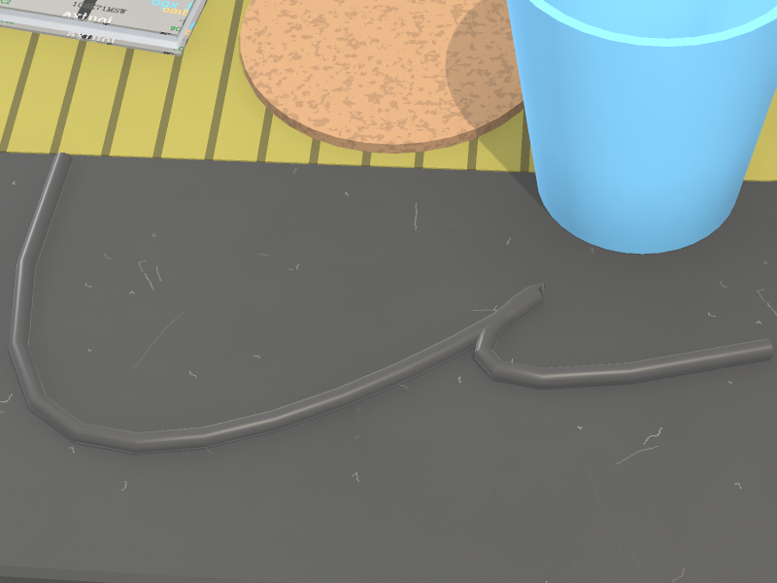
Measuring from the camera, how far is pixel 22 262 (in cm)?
59.8

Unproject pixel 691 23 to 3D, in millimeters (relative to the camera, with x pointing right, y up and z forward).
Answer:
(89, 79, 609)

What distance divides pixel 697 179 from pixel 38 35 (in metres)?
0.227

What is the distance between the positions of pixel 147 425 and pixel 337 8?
171 mm

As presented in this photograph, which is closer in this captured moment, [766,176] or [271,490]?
[271,490]

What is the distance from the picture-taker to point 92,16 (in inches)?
26.01

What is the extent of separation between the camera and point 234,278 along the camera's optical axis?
599 mm

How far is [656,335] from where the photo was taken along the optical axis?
1.905 ft

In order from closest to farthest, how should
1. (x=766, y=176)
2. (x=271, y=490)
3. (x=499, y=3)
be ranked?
(x=271, y=490) < (x=766, y=176) < (x=499, y=3)

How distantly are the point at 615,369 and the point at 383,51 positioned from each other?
14.6cm

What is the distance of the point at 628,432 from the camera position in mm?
559

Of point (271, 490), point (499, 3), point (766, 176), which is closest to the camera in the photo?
point (271, 490)

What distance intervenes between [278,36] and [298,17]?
11mm

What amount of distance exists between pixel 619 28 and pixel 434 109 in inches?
2.45

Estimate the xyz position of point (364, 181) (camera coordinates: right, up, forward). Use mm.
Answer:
(-7, 33, 623)

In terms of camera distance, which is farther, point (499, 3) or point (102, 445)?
point (499, 3)

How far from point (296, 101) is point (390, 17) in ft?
0.157

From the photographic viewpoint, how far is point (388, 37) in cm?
65.8

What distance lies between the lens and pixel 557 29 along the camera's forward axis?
53.2cm

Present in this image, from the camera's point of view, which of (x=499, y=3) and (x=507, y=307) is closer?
(x=507, y=307)

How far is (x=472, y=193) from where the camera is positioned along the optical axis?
2.029ft

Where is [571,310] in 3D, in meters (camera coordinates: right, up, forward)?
(0.052, -0.005, 0.588)

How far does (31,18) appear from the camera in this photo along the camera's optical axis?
2.195 feet
